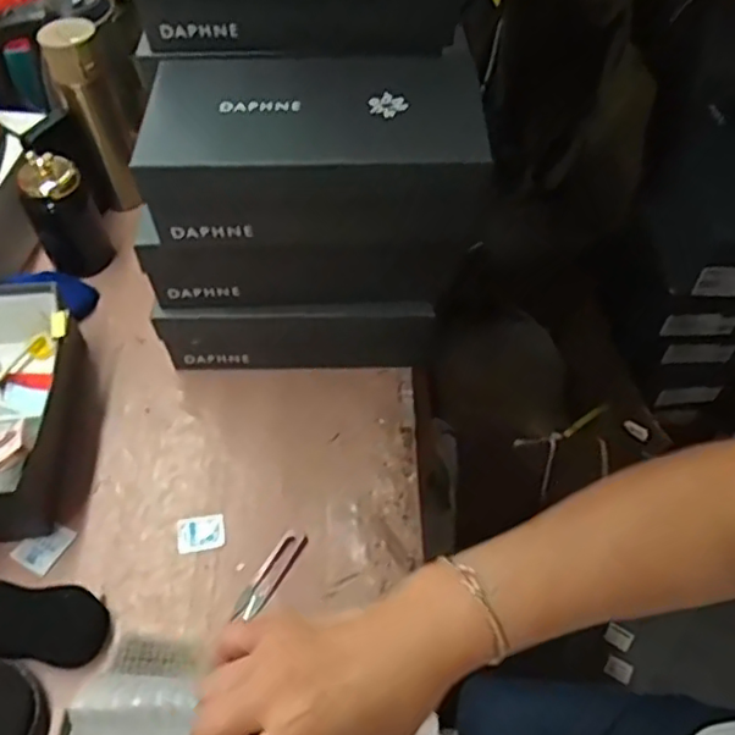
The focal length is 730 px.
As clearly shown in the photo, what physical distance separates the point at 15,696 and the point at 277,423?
1.145 feet

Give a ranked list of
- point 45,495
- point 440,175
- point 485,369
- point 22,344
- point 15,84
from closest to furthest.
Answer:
point 440,175
point 45,495
point 22,344
point 15,84
point 485,369

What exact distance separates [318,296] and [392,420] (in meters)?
0.157

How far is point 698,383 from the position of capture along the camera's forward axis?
44.57 inches

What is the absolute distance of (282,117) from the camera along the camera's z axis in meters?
0.633

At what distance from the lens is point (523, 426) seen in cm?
139.1

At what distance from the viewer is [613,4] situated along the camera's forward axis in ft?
3.111

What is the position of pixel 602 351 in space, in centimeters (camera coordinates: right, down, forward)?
(39.1, -2.7, 121.0)

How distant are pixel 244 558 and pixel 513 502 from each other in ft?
1.964

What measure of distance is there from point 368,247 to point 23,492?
0.386m

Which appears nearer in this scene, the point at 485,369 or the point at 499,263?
the point at 499,263

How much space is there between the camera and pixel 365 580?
679mm

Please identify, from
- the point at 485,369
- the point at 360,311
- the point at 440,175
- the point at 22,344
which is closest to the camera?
the point at 440,175

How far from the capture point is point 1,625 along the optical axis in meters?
0.647

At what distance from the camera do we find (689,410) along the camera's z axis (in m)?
1.192

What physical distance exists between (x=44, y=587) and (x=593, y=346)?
2.960ft

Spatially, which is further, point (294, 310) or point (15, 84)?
point (15, 84)

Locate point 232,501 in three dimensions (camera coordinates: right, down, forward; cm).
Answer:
(-13.8, 13.7, 74.6)

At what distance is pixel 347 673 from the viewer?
0.337 m

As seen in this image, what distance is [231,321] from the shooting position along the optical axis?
2.541 ft

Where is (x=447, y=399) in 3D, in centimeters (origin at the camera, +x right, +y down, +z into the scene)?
(12.4, 5.0, 112.4)

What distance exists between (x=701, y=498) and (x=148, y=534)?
0.542 m

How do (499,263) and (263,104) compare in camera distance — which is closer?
(263,104)
